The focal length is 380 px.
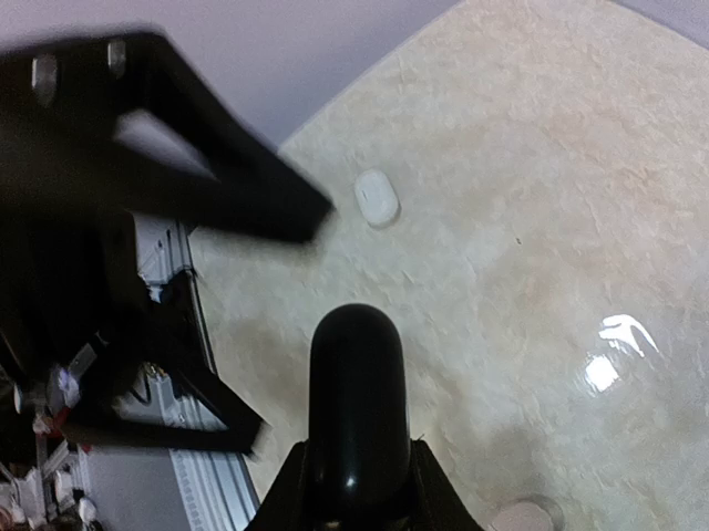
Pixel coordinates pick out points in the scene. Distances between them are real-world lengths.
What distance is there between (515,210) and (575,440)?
20.2cm

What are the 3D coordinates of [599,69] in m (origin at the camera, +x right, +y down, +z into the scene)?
(0.265, -0.212, 0.314)

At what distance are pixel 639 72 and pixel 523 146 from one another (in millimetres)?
171

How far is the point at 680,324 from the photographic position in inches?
8.29

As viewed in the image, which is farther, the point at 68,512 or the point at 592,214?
the point at 68,512

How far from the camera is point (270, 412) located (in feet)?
1.234

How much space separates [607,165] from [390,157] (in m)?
0.235

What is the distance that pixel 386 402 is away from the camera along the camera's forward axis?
7.5 cm

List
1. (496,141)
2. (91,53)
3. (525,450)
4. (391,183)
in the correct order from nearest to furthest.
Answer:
(91,53)
(525,450)
(496,141)
(391,183)

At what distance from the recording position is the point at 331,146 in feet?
1.569

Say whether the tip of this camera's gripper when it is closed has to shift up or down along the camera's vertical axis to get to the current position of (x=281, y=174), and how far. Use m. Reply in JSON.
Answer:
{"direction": "up", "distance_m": 0.071}

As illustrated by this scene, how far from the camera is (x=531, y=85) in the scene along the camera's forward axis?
0.354 m

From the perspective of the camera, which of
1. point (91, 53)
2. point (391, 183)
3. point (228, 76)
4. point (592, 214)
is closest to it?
point (91, 53)

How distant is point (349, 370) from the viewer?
0.078 meters

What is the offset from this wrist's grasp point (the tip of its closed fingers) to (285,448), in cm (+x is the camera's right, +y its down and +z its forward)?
(-7.4, 13.6, 25.7)

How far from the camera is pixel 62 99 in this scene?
62 mm

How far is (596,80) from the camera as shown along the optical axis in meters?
0.313

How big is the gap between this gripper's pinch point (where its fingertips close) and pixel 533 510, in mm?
212

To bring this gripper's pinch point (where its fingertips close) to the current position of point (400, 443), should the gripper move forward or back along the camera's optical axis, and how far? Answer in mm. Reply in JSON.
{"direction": "back", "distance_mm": 22}

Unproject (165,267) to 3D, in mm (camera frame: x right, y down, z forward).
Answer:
(-328, 6, 596)

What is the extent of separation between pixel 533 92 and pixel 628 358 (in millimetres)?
285

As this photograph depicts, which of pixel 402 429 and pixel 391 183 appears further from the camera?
pixel 391 183

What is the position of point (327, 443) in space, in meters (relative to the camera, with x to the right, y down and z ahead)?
(-0.006, 0.037, 0.071)

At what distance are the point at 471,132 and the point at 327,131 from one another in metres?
0.207

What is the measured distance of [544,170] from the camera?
1.035ft

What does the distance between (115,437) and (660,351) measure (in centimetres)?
33.2

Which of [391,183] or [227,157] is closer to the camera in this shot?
[227,157]
